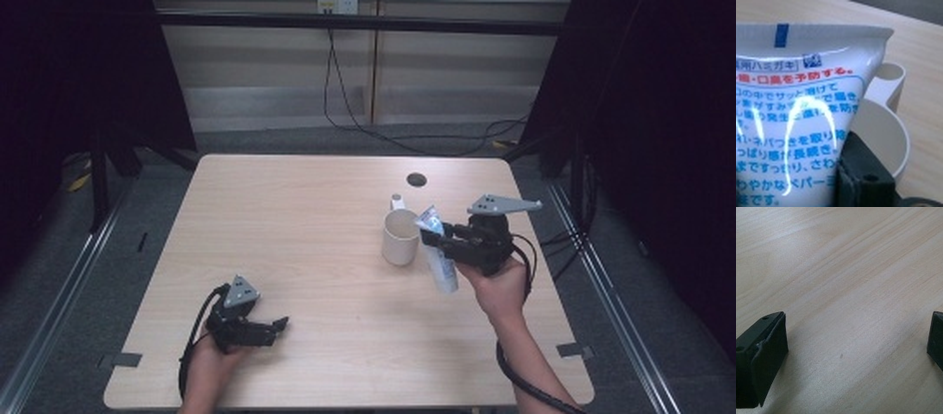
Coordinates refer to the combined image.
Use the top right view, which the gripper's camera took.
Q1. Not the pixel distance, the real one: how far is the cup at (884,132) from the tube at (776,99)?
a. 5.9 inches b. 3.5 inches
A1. a

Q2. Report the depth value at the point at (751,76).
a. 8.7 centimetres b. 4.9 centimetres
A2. a

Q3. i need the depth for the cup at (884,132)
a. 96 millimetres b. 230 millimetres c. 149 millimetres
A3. b

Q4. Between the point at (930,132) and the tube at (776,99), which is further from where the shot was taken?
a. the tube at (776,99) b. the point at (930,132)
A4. b

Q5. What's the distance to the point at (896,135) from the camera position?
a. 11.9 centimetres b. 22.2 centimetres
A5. b

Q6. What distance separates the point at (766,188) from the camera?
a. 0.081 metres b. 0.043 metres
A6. a

